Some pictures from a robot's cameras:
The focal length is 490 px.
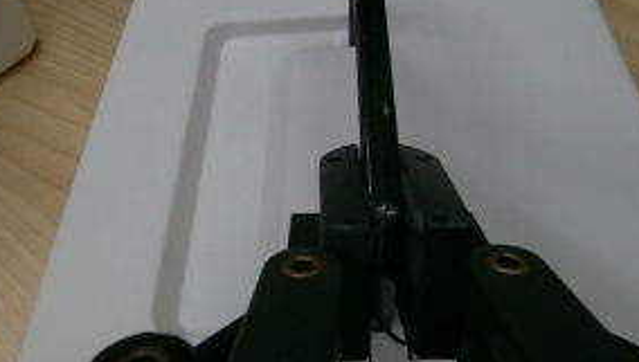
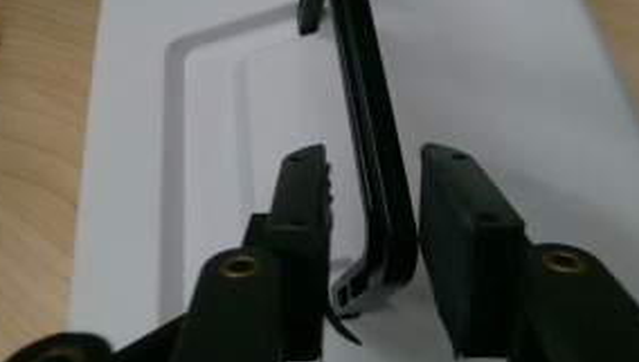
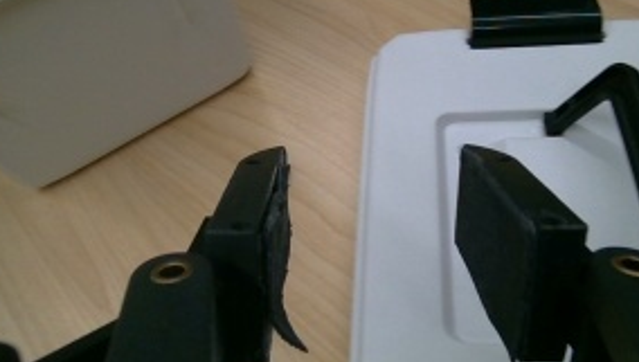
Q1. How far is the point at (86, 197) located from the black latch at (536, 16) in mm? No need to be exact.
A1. 270

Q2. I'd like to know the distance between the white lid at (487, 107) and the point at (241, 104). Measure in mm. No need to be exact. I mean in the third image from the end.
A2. 90

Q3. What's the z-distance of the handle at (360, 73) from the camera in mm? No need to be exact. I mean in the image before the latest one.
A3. 88

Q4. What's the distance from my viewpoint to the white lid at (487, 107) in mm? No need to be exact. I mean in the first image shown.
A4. 170

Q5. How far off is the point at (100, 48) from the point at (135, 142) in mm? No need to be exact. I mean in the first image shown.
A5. 121

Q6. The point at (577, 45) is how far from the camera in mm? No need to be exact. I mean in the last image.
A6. 249

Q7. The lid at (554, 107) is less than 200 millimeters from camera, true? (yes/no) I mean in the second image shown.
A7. yes

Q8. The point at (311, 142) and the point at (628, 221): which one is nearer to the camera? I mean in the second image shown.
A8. point at (628, 221)

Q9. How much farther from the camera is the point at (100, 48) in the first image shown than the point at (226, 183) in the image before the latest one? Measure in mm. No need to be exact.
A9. 100

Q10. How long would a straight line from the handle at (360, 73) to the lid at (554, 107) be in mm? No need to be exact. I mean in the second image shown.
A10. 78

